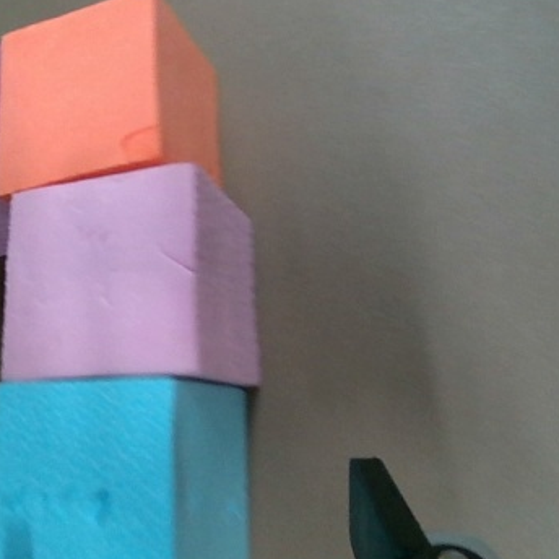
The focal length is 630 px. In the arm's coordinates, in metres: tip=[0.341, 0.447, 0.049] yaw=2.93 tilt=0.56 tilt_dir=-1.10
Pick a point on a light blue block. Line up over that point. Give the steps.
Light blue block: at (114, 509)
Going straight down, the gripper lands at: (165, 470)
Gap right in the image ≈ -0.010 m
Gap up in the image ≈ -0.009 m
Image right, in the arm's axes = (cos(yaw), sin(yaw)) = (cos(2.93), sin(2.93)) = (-0.978, 0.210)
Image up, in the arm's axes = (-sin(yaw), cos(yaw)) = (-0.210, -0.978)
Move = gap right × image right + gap up × image up = -0.010 × (-0.978, 0.210) + (-0.009) × (-0.210, -0.978) = (0.012, 0.007) m
New position = tip + move = (0.341, 0.447) + (0.012, 0.007) = (0.353, 0.454) m
Distance to move = √(0.012² + 0.007²) = 0.014 m
Already lined up (within 0.02 m)? 0.014 < 0.02, so yes
